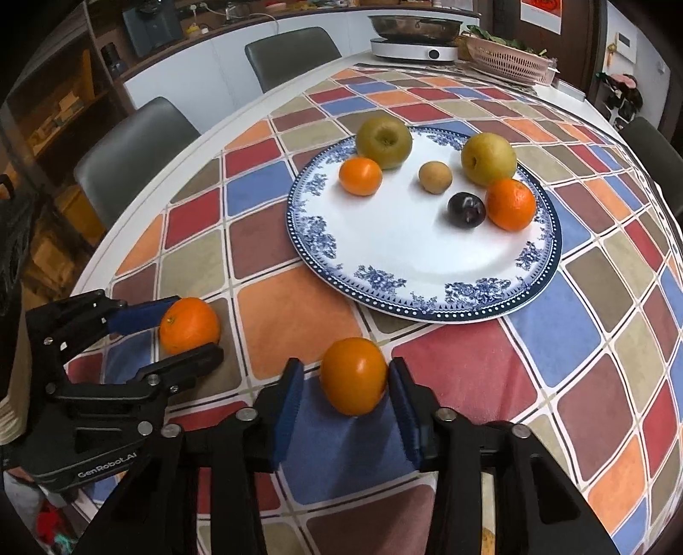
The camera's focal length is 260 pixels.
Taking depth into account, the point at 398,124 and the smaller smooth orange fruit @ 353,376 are 0.195 m apart.
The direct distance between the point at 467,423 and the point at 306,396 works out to 0.088 m.
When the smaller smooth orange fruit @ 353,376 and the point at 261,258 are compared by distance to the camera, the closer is the smaller smooth orange fruit @ 353,376.
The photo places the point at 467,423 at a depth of 0.072 m.
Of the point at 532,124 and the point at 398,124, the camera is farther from the point at 532,124.
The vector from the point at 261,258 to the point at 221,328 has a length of 0.059 m.
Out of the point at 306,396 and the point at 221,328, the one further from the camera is the point at 221,328.
